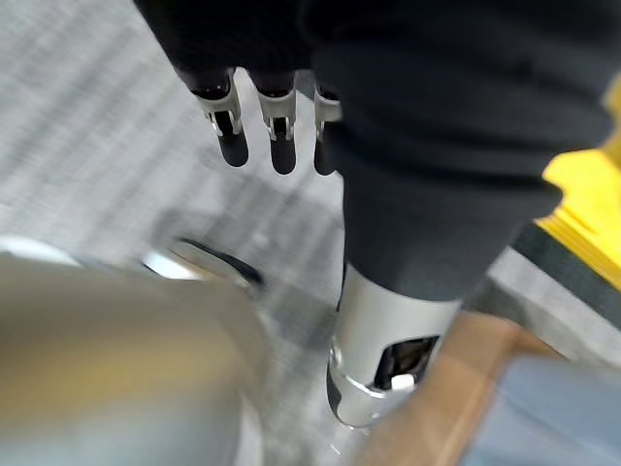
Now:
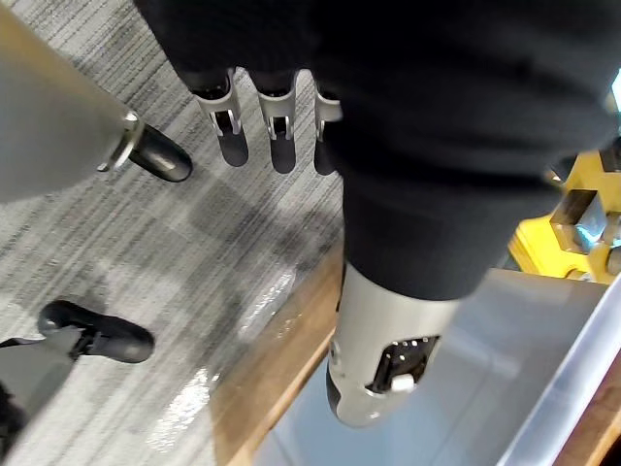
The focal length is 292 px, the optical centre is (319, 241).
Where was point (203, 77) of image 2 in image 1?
on the gripper
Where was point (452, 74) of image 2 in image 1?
on the gripper
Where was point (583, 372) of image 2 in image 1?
out of view
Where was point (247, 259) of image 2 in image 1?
hidden
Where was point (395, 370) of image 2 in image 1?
on the gripper
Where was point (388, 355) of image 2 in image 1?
on the gripper
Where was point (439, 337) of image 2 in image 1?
on the gripper
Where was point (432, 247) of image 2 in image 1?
on the gripper
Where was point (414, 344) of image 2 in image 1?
on the gripper
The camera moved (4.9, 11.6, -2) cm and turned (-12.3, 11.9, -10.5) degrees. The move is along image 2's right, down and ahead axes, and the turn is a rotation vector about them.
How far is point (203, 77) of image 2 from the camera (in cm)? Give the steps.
In image 1: it moves with the camera, so can't triangulate
Depth by eye ≈ 10.5 cm
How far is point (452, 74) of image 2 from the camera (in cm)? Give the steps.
In image 1: it moves with the camera, so can't triangulate
Depth by eye ≈ 5.0 cm
